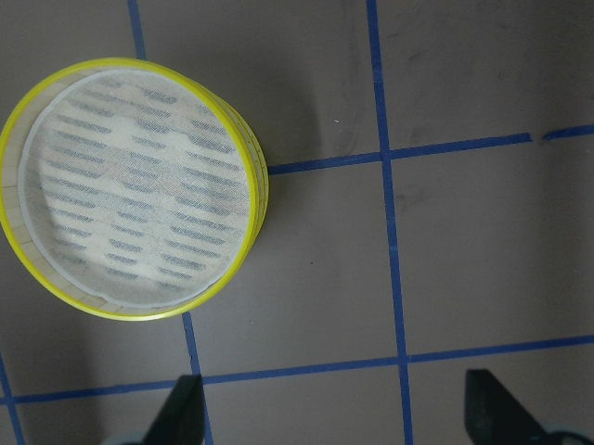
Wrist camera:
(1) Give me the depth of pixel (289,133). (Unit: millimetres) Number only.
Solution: 455
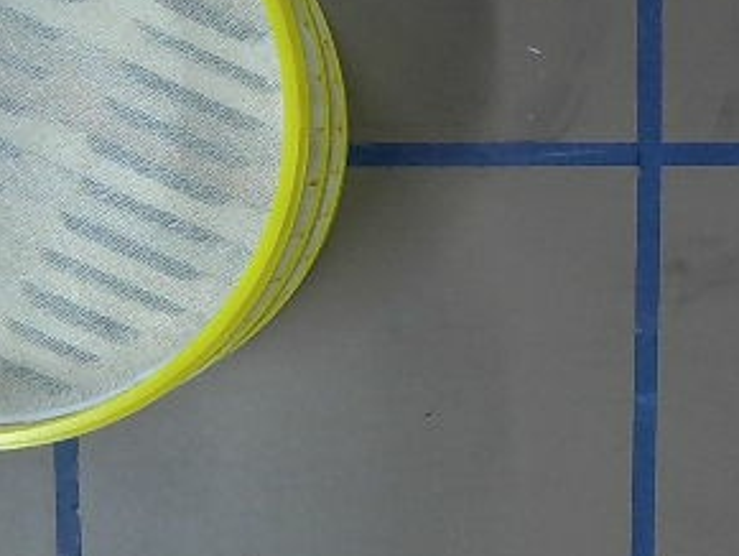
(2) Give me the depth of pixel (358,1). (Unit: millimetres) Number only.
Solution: 484
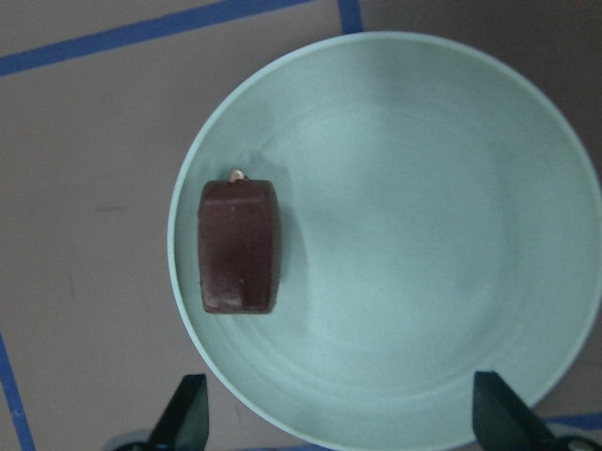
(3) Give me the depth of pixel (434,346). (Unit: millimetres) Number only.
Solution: 225
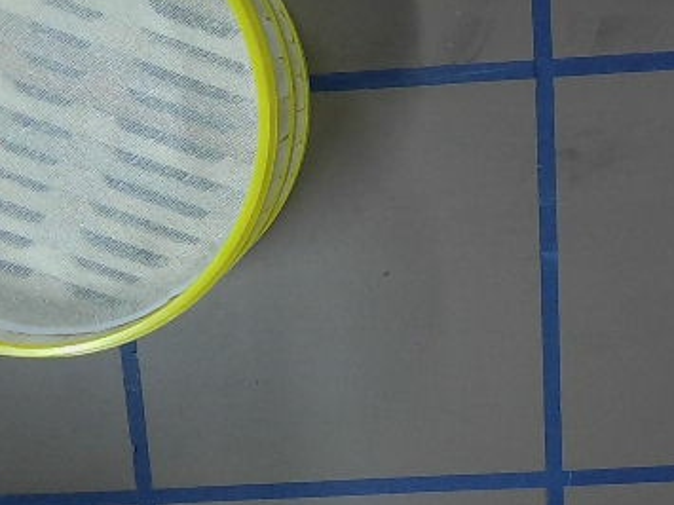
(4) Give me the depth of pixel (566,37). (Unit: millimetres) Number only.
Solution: 456
